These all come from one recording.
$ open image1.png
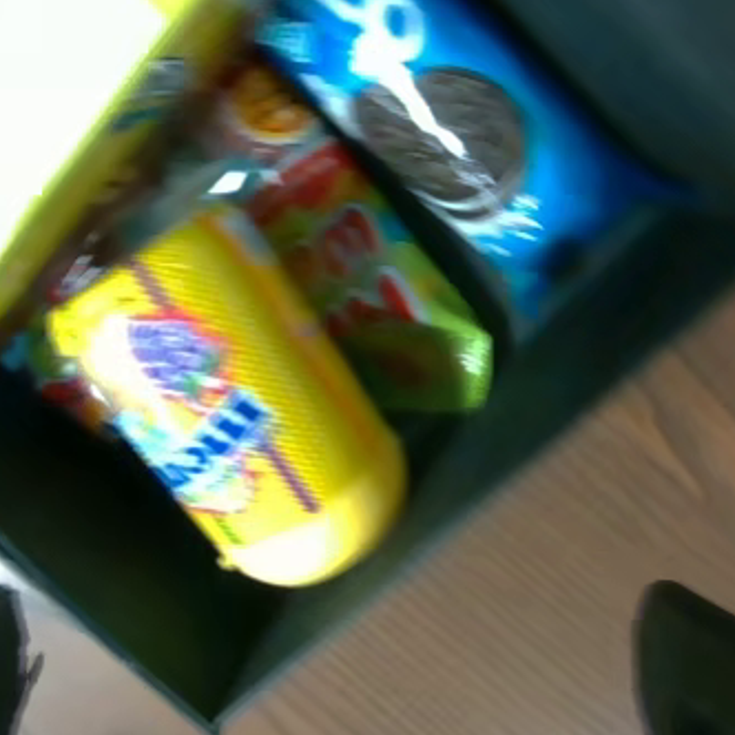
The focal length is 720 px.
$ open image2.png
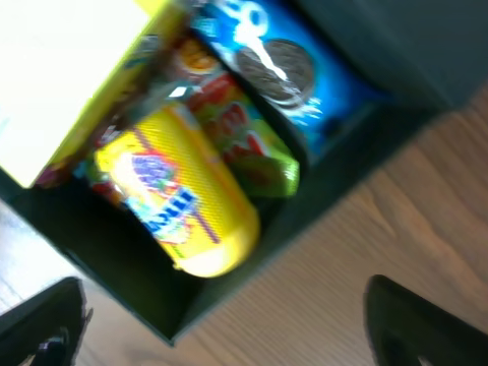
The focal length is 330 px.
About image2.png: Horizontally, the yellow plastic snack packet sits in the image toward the left.
